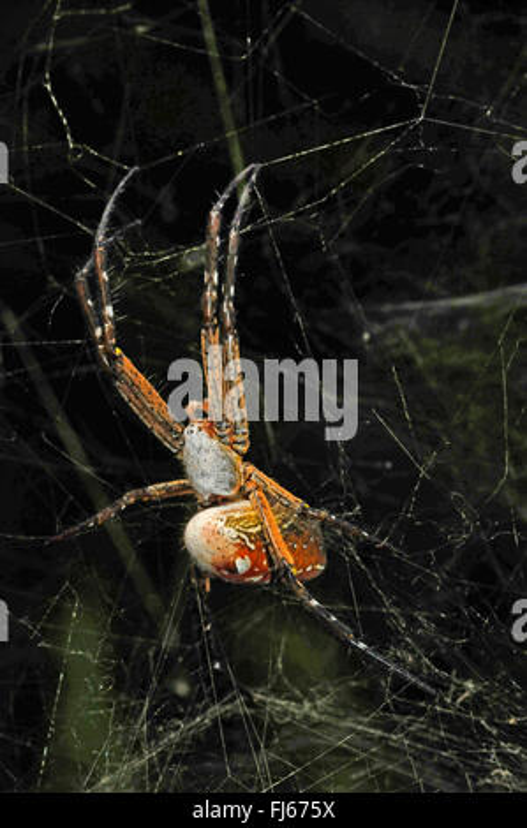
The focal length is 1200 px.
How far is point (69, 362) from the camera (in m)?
0.105
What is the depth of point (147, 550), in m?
0.107
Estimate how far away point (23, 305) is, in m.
0.107
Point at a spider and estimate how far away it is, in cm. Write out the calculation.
Location: (214, 444)
Edges: (113, 196), (430, 693)
Apparent size = sqrt((430 - 113)^2 + (693 - 196)^2) = 589 px
Real size: about 5.0 cm
Depth = focal length * real size / apparent size = 1200 * 5.0 / 589 = 10.2 cm
